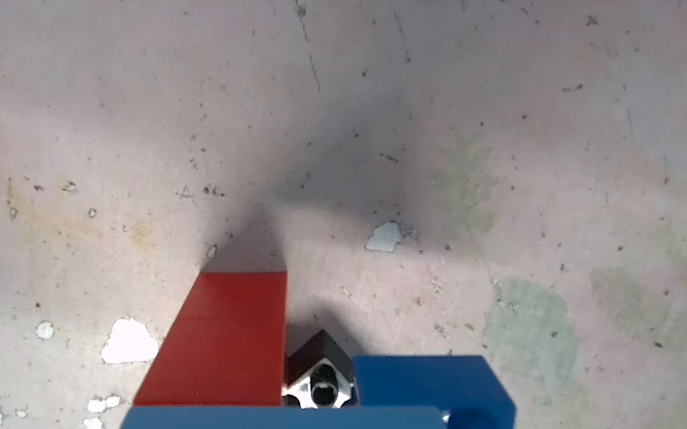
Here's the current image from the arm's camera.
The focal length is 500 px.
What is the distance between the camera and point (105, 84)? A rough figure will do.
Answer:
Approximately 0.16 m.
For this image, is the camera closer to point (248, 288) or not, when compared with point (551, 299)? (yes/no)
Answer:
yes
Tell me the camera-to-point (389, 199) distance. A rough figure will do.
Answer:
The depth is 0.18 m.
